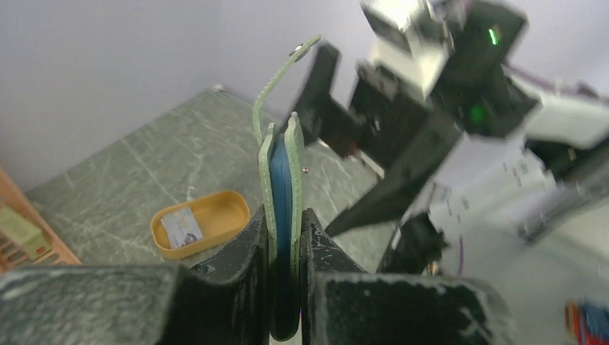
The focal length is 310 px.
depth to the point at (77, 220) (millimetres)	625
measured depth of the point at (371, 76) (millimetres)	256
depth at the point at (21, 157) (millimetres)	614
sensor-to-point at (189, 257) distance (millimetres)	607
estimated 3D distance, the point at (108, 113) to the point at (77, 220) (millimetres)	265
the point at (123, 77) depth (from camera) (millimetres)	730
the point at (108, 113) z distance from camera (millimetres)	739
